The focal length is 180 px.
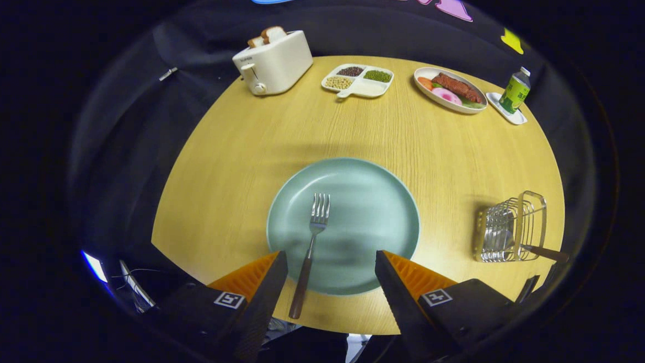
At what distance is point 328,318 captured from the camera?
0.586 ft

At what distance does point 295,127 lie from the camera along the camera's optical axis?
0.342 metres

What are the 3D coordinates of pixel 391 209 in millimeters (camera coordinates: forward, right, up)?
(232, 94, -44)

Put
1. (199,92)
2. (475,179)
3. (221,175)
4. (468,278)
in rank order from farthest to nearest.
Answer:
(199,92), (221,175), (475,179), (468,278)

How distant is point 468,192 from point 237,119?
0.525 meters

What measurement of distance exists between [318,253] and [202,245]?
0.230m

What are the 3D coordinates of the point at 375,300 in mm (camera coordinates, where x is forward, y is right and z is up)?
(181, 68, -179)

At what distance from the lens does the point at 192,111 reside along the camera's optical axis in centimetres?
66.1

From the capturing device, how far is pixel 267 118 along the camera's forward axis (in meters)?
0.373

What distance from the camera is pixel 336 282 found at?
0.201m

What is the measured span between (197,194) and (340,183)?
30.5 cm

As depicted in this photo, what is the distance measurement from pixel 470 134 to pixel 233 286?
0.434 m

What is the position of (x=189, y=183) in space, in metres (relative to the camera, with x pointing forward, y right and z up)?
(0.341, -0.312, -0.003)

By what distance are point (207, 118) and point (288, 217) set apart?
0.470 m

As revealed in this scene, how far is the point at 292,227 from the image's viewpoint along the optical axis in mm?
244

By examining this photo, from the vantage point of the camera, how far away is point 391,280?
0.096 m

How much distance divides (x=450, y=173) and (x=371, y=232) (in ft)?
0.561

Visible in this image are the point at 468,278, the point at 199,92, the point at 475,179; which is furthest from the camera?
the point at 199,92

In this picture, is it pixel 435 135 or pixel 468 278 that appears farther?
pixel 435 135

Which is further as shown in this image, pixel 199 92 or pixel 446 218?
pixel 199 92

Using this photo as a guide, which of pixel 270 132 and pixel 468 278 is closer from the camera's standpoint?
pixel 468 278

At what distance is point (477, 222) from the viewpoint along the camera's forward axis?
0.641 ft

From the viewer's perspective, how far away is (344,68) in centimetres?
41.0
